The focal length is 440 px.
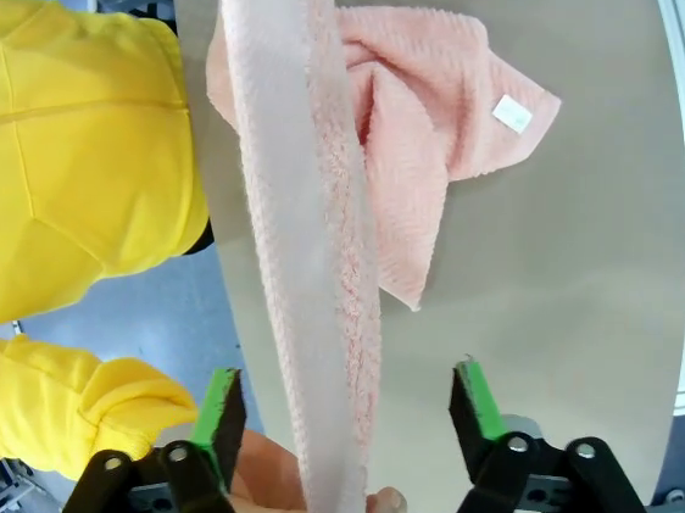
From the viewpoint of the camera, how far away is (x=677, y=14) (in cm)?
42.2

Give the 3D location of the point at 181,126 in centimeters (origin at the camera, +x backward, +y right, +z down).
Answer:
(-55.9, -22.0, -17.8)

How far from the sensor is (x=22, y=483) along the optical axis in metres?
3.229

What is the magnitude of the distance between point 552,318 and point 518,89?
0.259 metres

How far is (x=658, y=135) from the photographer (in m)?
0.376

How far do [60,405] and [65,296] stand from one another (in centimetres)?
20.1

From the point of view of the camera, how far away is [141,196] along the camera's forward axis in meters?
0.508

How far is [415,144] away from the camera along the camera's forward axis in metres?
0.418

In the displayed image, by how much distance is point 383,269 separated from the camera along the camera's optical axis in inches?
18.04

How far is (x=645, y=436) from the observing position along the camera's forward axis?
45.6cm

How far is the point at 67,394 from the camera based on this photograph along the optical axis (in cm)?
29.5

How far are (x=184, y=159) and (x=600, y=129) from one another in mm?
519

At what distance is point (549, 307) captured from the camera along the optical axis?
46.6cm

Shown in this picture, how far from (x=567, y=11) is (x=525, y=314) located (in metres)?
0.344

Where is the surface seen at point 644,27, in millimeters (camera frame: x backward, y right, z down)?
(-349, 322, -247)

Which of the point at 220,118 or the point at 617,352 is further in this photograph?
the point at 220,118

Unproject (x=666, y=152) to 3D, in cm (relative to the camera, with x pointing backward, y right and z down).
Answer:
(-37.7, 34.8, -11.2)

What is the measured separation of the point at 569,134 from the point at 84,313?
2.340m

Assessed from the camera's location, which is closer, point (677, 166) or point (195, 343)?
point (677, 166)

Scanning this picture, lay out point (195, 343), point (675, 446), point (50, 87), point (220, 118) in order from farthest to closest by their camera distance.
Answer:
point (195, 343) → point (675, 446) → point (220, 118) → point (50, 87)

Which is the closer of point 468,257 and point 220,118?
point 468,257

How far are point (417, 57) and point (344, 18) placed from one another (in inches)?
3.77

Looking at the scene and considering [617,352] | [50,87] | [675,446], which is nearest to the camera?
[50,87]
